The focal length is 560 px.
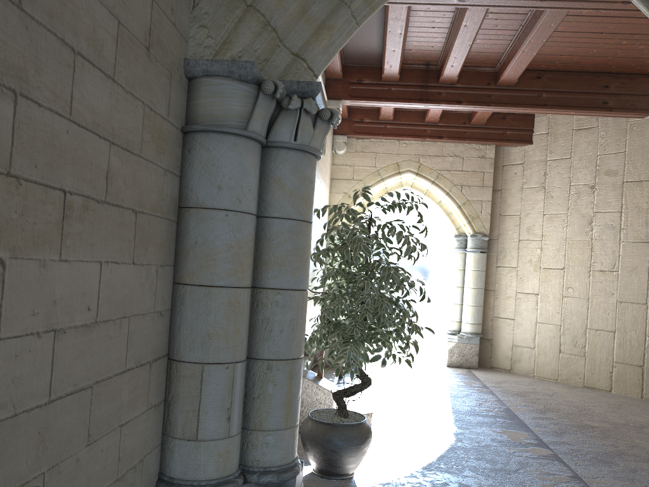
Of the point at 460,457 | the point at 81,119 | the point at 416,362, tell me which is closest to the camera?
the point at 81,119

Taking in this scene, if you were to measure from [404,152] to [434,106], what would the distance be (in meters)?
1.56

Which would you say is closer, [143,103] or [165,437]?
[143,103]

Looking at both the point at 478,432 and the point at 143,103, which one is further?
the point at 478,432

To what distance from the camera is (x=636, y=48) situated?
5069 mm

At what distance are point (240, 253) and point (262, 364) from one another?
1.24 ft

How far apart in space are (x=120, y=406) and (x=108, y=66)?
2.66 ft

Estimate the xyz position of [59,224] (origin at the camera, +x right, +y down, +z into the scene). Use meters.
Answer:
(-0.51, -0.09, 1.08)

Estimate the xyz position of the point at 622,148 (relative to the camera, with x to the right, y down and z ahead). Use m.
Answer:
(3.36, -1.37, 6.35)

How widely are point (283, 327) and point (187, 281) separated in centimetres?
35

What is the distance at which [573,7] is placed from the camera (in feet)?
11.9

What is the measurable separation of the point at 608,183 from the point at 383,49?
3.20 m

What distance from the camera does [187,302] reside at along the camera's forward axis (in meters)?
1.69

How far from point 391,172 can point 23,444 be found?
6785 mm

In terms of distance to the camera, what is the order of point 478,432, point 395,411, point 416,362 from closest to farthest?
point 478,432 → point 395,411 → point 416,362

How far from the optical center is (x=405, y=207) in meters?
3.05

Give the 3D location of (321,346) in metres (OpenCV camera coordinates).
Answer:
(-0.02, 0.45, 3.29)

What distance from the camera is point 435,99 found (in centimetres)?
582

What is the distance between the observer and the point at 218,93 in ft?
5.55

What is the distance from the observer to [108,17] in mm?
1216

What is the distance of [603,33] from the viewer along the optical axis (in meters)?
4.83

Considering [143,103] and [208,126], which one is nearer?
[143,103]

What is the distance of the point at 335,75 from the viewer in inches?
227
